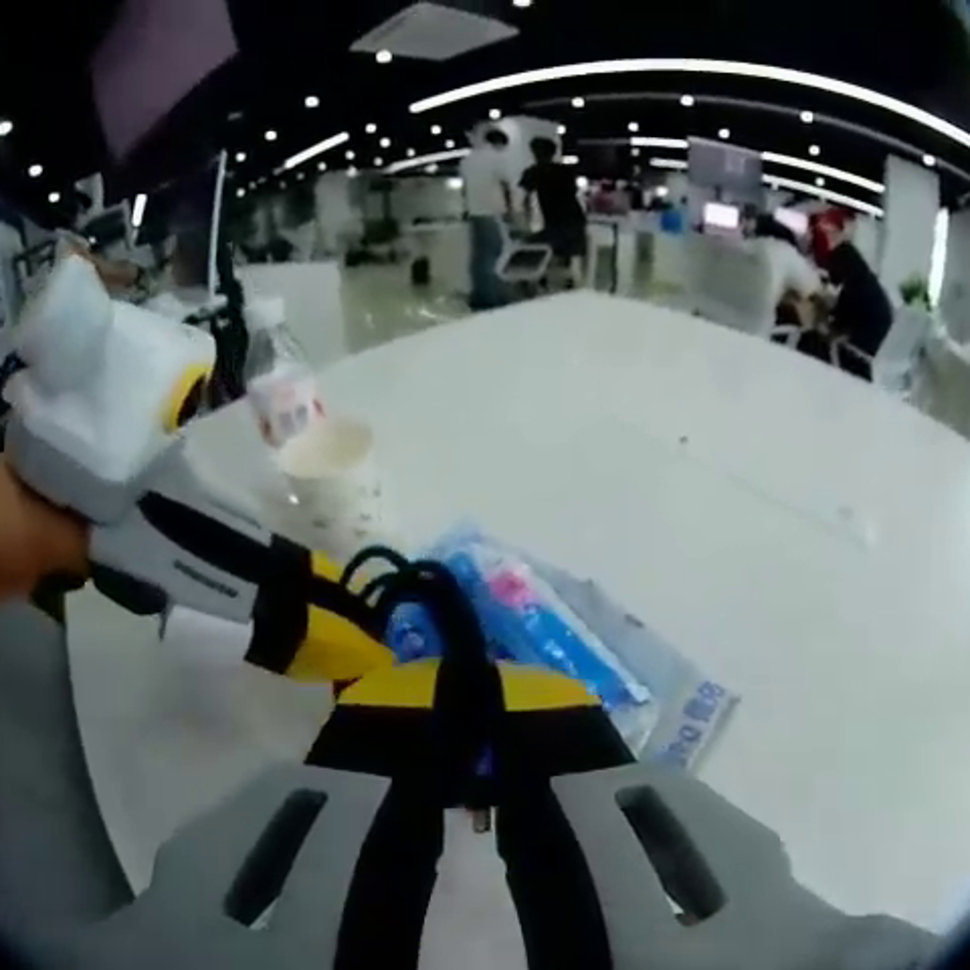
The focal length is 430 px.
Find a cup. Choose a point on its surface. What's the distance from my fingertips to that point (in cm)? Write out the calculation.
Where the fingertips would meet: pixel (500, 652), depth ≈ 12.8 cm
Cup: pixel (338, 510), depth ≈ 28.5 cm
Ahead = object depth - fingertip depth = 28.5 - 12.8 = 15.7 cm
Right of the fingertips ≈ -9.8 cm
Down from the fingertips ≈ -3.3 cm
Distance = √(ahead² + right² + down²) = √(15.7² + (-9.8)² + (-3.3)²) = 18.8 cm
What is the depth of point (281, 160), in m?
3.938
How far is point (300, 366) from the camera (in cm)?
31.7
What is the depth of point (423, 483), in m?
0.381
